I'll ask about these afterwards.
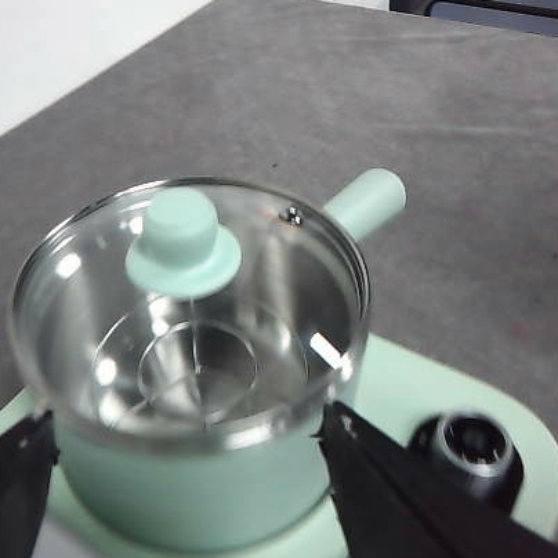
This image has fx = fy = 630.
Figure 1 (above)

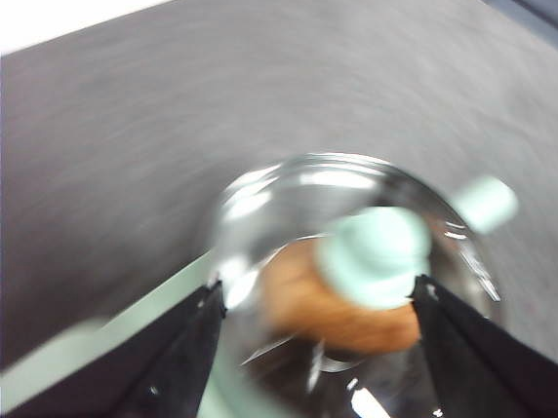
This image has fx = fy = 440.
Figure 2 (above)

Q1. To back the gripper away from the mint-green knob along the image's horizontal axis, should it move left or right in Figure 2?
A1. Left.

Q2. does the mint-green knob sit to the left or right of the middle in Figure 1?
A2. Left.

